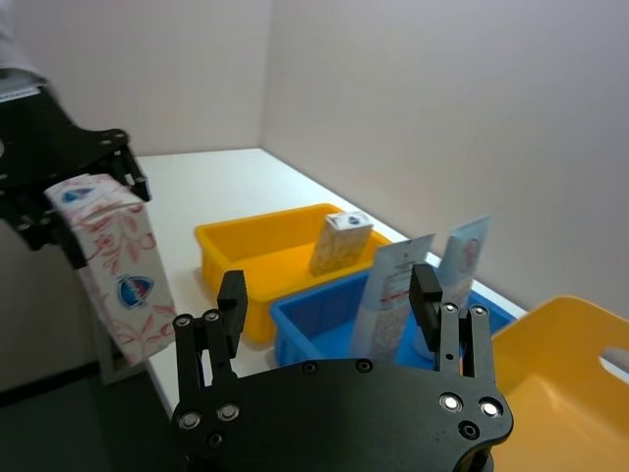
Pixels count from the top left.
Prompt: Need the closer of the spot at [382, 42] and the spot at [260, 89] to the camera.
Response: The nearer to the camera, of the spot at [382, 42] and the spot at [260, 89], is the spot at [382, 42].

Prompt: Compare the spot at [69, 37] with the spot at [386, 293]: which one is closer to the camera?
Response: Of the spot at [69, 37] and the spot at [386, 293], the one in front from the camera's view is the spot at [386, 293].

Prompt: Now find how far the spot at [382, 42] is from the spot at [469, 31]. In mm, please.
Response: From the spot at [469, 31] to the spot at [382, 42] it is 166 millimeters.

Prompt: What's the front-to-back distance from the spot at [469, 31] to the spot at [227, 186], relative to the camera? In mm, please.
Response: The camera's distance to the spot at [227, 186] is greater than its distance to the spot at [469, 31] by 283 millimeters.

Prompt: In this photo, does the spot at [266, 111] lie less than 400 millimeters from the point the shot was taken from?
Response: no

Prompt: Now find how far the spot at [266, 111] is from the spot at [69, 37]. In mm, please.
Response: Measured point to point, the spot at [69, 37] and the spot at [266, 111] are 444 millimeters apart.

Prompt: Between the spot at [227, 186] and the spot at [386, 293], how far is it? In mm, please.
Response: The spot at [227, 186] lies at a distance from the spot at [386, 293] of about 580 millimeters.

